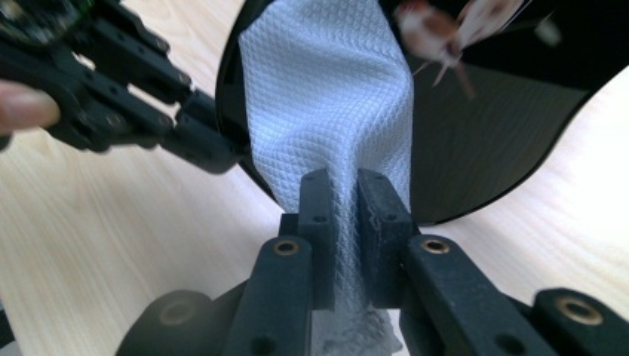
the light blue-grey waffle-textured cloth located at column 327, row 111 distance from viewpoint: 110mm
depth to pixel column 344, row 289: 88mm
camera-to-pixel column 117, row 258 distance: 247mm
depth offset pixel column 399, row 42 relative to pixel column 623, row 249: -111mm
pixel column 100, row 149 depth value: 139mm
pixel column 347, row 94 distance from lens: 109mm
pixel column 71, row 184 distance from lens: 277mm
